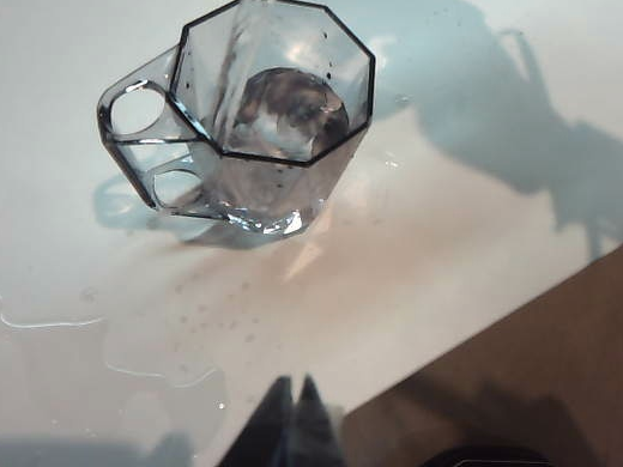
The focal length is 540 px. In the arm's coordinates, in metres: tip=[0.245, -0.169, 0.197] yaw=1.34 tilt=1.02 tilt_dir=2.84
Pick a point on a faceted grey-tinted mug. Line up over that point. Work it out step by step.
Faceted grey-tinted mug: at (267, 188)
Where the gripper would land: (275, 450)
Offset right in the image ~ -0.013 m
Offset up in the image ~ 0.092 m
Image right, in the arm's axes = (cos(yaw), sin(yaw)) = (cos(1.34), sin(1.34)) = (0.229, 0.973)
Image up, in the arm's axes = (-sin(yaw), cos(yaw)) = (-0.973, 0.229)
Move = offset right * image right + offset up * image up = -0.013 * (0.229, 0.973) + 0.092 * (-0.973, 0.229) = (-0.092, 0.008) m
New position = tip + move = (0.245, -0.169) + (-0.092, 0.008) = (0.153, -0.161) m
Distance to move = sqrt((-0.092)**2 + 0.008**2) = 0.092 m
Already lined up (within 0.02 m)? 0.092 >= 0.02, so no
